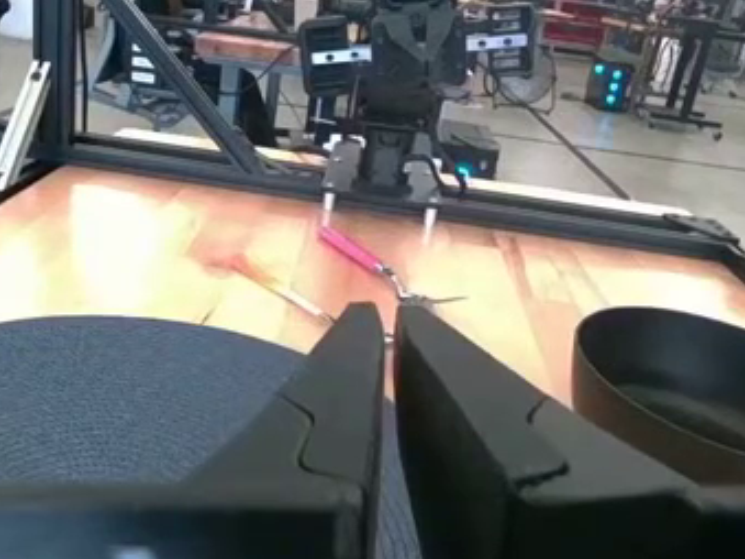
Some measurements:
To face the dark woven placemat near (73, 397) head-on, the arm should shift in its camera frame down.
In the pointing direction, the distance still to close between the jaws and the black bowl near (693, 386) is 31 cm.
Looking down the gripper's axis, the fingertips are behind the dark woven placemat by 25 cm.
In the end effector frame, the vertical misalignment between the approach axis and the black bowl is 21 cm down.
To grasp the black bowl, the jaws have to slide right.
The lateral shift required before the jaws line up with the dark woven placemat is 15 cm to the left.
